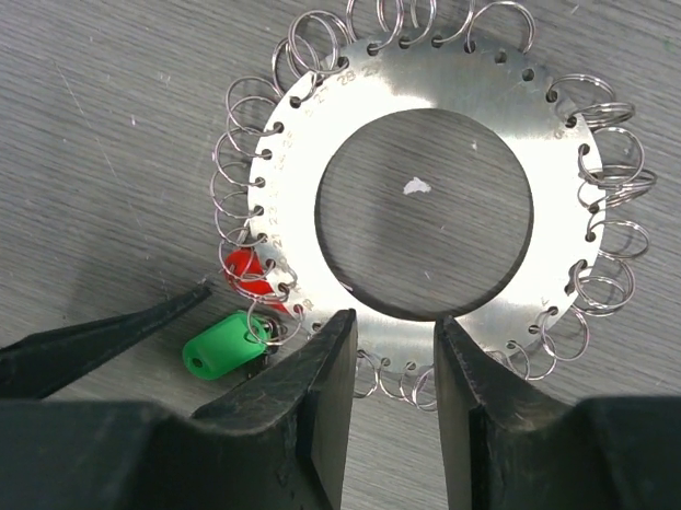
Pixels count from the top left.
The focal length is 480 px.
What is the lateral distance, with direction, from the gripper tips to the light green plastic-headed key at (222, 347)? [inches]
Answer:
left 3.1 in
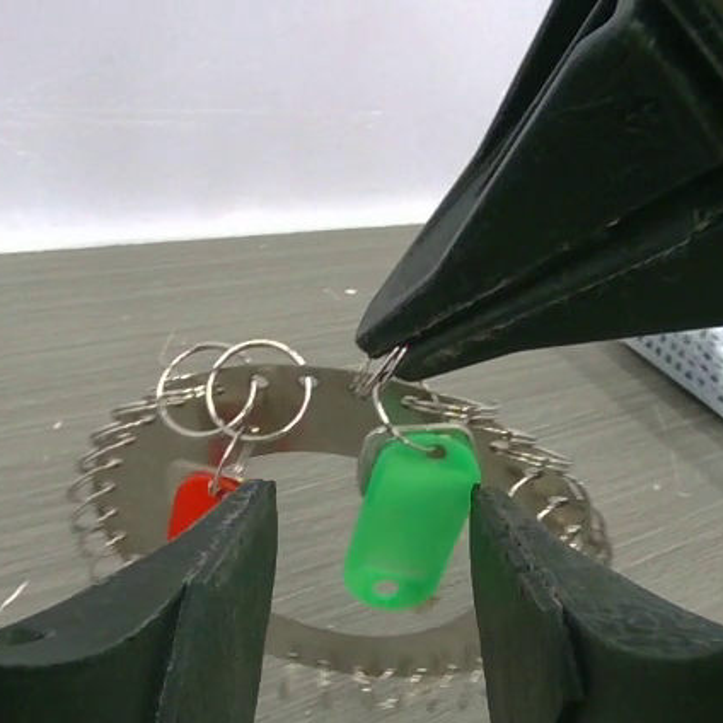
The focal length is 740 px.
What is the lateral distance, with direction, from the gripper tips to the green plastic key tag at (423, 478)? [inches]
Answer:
right 0.4 in
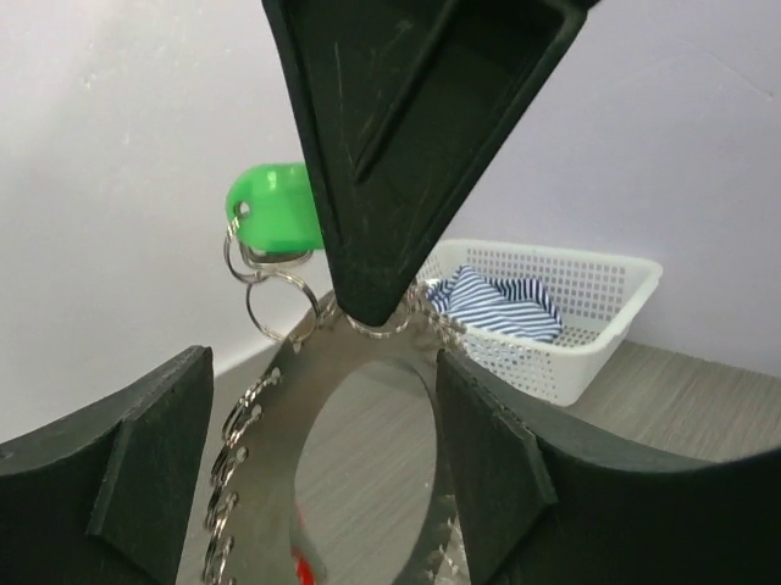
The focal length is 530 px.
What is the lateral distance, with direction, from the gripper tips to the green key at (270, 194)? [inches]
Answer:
left 0.5 in
